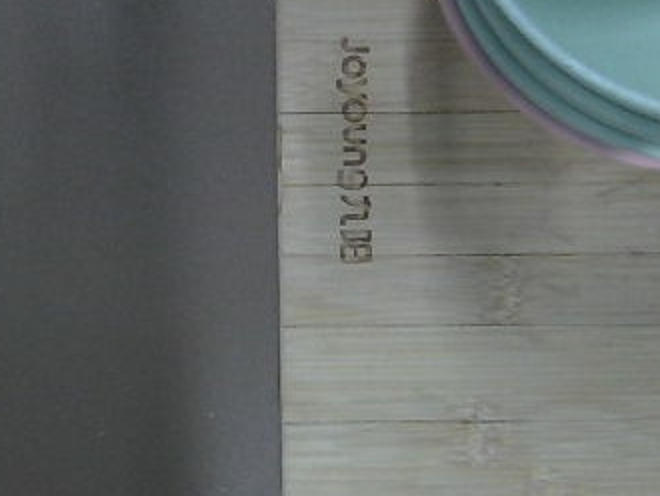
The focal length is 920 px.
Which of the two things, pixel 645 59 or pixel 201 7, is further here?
pixel 201 7

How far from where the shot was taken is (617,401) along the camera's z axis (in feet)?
0.983

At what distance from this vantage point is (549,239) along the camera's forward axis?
295mm

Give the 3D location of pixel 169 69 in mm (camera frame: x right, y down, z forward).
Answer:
(-52, -58, 296)

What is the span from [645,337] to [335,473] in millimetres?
106

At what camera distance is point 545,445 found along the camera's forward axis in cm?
29.9

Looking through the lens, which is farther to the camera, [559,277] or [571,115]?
[559,277]

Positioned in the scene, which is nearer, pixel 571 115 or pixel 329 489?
pixel 571 115

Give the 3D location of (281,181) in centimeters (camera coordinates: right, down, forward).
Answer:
(-1.5, -2.1, 29.0)

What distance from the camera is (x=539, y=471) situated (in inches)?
11.79

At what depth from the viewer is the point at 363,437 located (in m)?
0.296

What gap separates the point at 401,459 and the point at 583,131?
0.128 m

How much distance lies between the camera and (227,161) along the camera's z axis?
29.9 cm

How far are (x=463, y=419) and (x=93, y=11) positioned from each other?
17.7cm

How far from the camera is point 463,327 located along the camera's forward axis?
295 mm

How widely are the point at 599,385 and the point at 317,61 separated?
13.5 cm

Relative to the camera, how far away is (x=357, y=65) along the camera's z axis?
11.35 inches

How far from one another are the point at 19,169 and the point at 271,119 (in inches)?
3.31

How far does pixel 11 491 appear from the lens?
0.302m

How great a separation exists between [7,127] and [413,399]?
15.8 centimetres

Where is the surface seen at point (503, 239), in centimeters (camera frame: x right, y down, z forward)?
(5.4, -0.3, 29.4)
